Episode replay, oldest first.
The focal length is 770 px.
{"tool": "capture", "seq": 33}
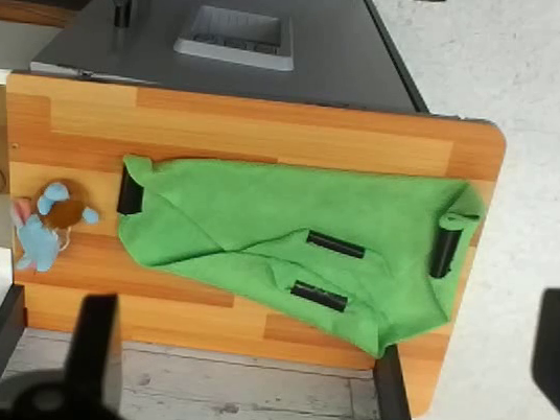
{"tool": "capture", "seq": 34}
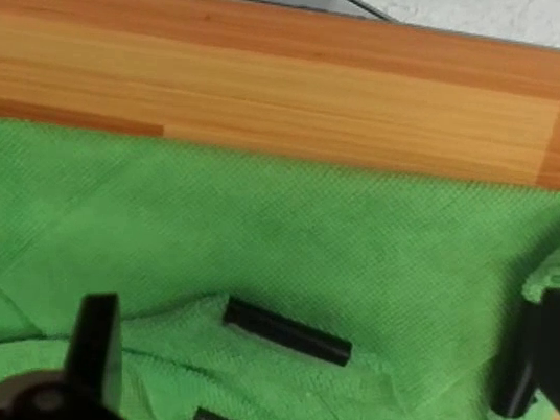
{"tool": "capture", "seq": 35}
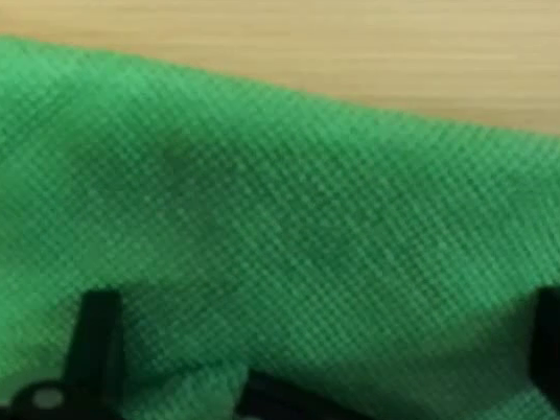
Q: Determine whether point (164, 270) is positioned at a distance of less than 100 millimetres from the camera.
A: Nope.
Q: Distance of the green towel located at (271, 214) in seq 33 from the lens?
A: Around 645 millimetres.
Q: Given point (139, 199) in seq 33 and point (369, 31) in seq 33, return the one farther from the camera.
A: Looks like point (369, 31) in seq 33.
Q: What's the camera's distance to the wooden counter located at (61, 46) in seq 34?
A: It's roughly 275 millimetres from the lens.
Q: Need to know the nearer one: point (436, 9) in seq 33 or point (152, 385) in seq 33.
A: That would be point (152, 385) in seq 33.
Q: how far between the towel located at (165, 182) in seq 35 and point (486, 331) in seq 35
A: 70 millimetres or so.
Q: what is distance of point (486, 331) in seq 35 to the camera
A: Roughly 156 millimetres.
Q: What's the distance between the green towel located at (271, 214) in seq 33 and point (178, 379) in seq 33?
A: About 169 millimetres, straight-line.
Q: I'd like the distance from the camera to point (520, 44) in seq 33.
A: 1123 millimetres from the camera.
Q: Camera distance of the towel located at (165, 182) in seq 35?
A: Close to 144 millimetres.
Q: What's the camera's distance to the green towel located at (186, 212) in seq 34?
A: Roughly 282 millimetres.
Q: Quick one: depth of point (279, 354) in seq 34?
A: I'd say 285 millimetres.
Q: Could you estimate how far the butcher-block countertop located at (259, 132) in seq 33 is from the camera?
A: I'd estimate 626 millimetres.
